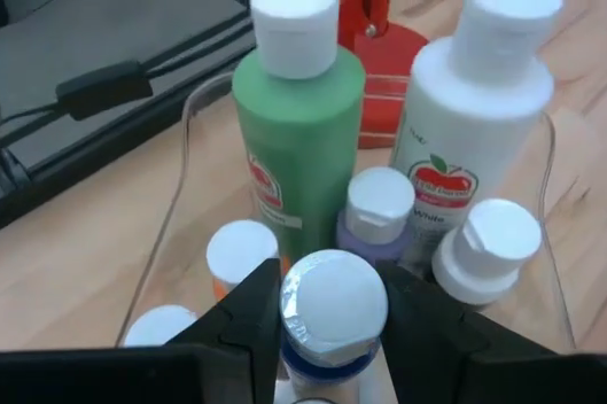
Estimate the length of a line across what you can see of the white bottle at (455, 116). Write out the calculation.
Actual span ≈ 4.6 cm
Edge pixels: (407, 88), (517, 153)
Span in the image = √((517 − 407)² + (153 − 88)²) = 128 px
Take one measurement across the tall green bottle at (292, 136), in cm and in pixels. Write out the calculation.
Actual span ≈ 4.4 cm
Edge pixels: (243, 136), (357, 136)
Span in the image = 357 − 243 = 114 px
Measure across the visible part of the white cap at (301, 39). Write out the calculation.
Actual span ≈ 2.6 cm
Edge pixels: (256, 39), (336, 39)
Span in the image = 336 − 256 = 80 px
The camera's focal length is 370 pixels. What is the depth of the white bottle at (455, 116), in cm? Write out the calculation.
Depth = focal length × actual span ÷ span in the image = 370 × 4.6 ÷ 128 = 13.3 cm
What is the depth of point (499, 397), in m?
0.053
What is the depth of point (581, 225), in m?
0.256
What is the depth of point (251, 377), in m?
0.062
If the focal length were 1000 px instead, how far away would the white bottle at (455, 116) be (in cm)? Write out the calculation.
Depth = focal length × actual span ÷ span in the image = 1000 × 4.6 ÷ 128 = 35.9 cm
